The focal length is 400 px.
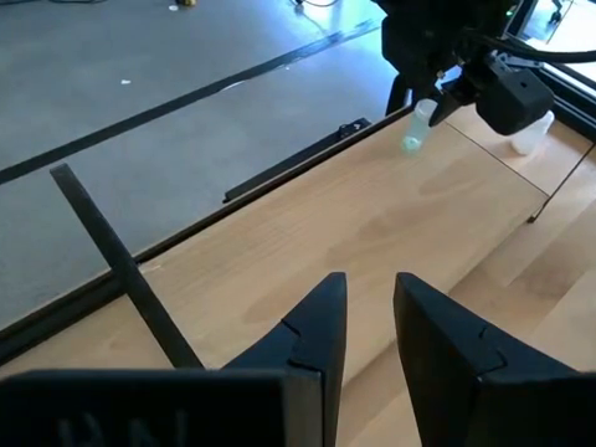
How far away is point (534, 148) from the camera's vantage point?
1.768 feet

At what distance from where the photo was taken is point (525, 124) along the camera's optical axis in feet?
1.024

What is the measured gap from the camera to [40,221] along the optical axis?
5.038 ft

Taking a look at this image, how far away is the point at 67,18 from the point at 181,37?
0.668 meters

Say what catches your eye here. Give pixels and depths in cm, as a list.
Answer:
- shelf [342, 224]: 40.9 cm
- greenish medicine bottle [415, 128]: 43.9 cm

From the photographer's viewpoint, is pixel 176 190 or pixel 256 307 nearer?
pixel 256 307

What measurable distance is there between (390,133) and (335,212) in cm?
14.4

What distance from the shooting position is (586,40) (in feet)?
6.973

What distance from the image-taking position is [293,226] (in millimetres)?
407

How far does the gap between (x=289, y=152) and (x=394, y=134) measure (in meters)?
1.304

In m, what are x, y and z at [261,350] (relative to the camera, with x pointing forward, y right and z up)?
(0.067, -0.006, -0.021)

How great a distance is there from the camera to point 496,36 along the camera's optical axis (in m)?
0.308

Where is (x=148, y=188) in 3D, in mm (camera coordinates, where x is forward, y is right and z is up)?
(1640, -586, 140)

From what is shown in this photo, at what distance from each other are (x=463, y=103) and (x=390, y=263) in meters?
0.163

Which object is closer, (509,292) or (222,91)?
(509,292)

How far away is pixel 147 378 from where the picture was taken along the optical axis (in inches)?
1.45

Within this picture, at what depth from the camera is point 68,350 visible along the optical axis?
0.384 m

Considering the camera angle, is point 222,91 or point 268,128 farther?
point 222,91
